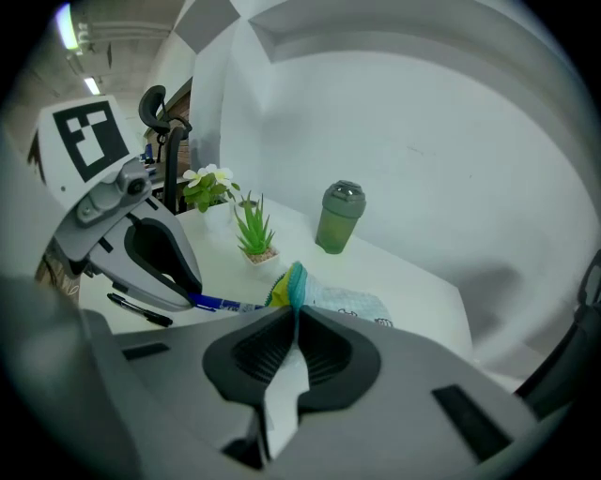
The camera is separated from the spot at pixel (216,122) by 0.389 m.
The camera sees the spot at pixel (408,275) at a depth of 0.298 m.
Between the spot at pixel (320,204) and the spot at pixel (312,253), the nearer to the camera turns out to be the spot at pixel (312,253).
